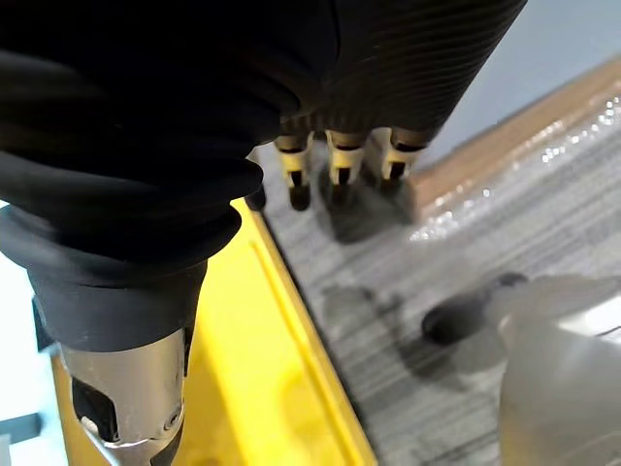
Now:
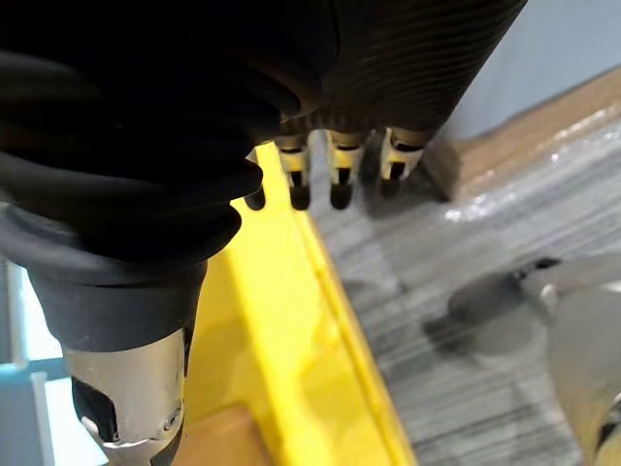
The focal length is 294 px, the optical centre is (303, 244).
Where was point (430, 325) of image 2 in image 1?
[405, 349]
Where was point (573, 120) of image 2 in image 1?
[522, 140]
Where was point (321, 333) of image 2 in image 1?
[292, 372]
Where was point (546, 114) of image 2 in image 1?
[493, 138]
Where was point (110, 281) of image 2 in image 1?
on the gripper
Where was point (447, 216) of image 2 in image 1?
[413, 237]
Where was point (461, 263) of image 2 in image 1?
[430, 283]
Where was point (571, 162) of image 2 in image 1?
[523, 179]
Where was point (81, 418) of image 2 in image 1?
on the gripper
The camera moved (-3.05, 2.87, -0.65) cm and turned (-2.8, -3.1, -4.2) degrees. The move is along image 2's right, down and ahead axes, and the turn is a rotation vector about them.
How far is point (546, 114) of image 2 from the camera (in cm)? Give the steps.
In image 1: (493, 138)
Lens distortion: small
Corrected for the turn = (493, 138) rotated by (2.8, 3.1, 4.2) degrees = (529, 133)
Parallax in y = 133 - 114 = 19 px
Pixels from centre = 133 - 244 = -111 px
Depth = (focal length * move down - pixels from centre * move ahead) / parallax = (294 * 2.87 - (-111) * (-0.65)) / 19 = (843.78 - 72.15) / 19 = 771.63 / 19 = 40.6 cm
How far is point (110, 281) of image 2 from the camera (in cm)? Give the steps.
In image 1: it moves with the camera, so can't triangulate
Estimated depth ~ 5.0 cm
